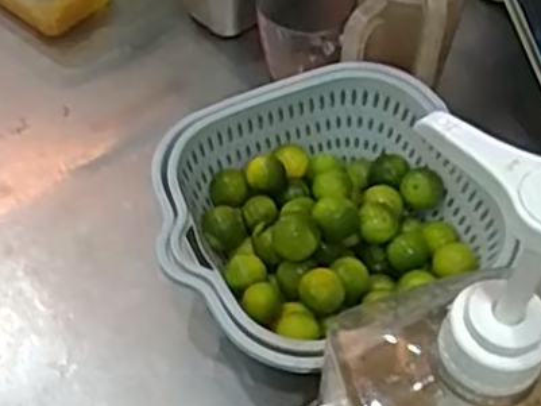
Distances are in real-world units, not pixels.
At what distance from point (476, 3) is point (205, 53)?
233mm

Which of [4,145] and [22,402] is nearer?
[22,402]

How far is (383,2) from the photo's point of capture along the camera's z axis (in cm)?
57.7

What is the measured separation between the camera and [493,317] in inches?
12.46

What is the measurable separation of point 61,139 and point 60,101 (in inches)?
1.32

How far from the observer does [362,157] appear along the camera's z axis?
2.031 feet

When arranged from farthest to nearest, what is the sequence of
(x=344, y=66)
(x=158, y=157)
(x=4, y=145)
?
(x=4, y=145), (x=344, y=66), (x=158, y=157)

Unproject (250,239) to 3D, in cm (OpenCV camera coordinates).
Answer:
(-1.4, 2.4, 55.0)

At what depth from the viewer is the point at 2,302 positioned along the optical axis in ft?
1.904

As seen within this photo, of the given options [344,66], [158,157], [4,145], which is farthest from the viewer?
[4,145]

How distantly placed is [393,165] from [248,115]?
107mm

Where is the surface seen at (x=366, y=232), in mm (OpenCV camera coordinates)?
(62, 19, 542)

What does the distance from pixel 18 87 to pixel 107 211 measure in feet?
0.505

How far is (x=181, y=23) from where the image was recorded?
2.408ft

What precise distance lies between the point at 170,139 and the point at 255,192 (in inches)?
2.75

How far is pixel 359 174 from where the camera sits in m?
0.615

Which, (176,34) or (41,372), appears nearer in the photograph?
(41,372)

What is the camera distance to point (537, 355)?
1.032 feet

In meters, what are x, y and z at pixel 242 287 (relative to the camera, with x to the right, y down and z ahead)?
(-0.018, 0.054, 0.525)

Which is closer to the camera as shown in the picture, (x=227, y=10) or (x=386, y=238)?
(x=386, y=238)

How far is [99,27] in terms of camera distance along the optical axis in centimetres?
73.0

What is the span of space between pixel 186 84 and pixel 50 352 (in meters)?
0.250

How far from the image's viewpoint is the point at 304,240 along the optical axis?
51.8 cm
